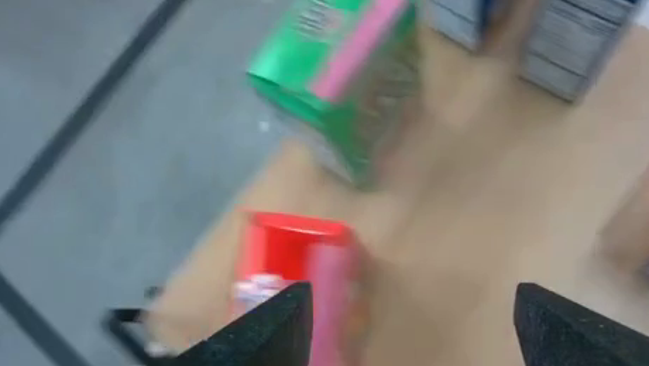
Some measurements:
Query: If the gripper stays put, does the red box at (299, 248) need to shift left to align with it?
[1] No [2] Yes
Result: [1]
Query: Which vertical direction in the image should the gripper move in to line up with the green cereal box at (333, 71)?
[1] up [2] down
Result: [1]
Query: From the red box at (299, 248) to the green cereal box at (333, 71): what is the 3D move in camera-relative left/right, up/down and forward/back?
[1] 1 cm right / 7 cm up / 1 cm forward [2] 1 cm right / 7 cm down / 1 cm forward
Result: [1]
